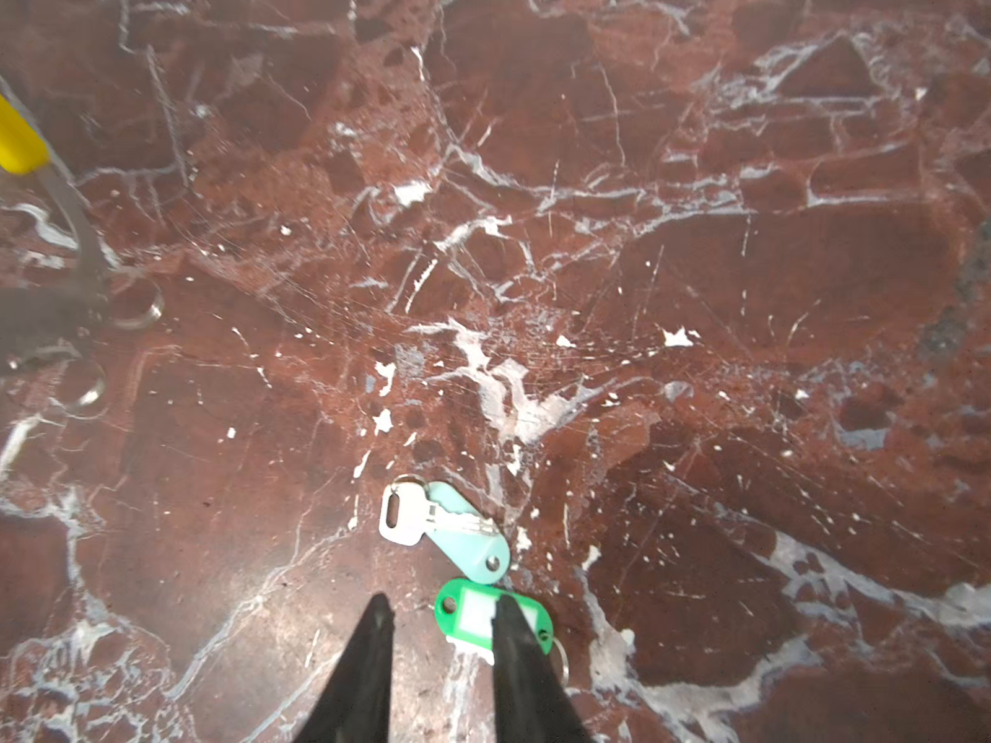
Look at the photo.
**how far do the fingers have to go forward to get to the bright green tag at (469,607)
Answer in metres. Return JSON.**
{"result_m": 0.054}

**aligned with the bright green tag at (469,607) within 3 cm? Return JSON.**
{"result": false}

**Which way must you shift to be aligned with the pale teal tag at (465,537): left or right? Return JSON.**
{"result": "right"}

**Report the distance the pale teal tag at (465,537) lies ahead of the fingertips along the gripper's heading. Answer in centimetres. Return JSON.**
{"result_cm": 7.2}

